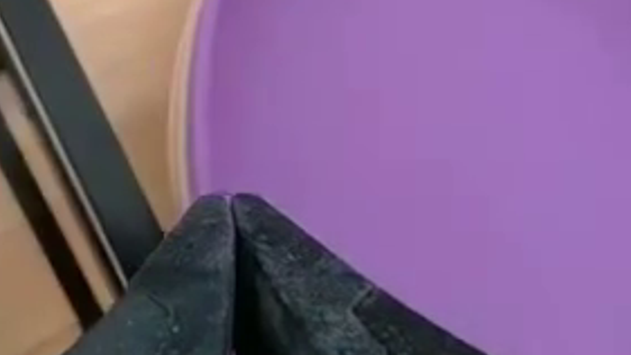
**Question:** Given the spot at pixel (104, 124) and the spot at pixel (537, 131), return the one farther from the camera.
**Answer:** the spot at pixel (537, 131)

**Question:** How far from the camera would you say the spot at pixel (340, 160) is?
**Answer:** 0.174 m

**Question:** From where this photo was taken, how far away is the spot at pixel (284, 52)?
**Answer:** 0.165 m

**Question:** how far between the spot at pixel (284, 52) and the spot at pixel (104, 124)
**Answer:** 0.046 m

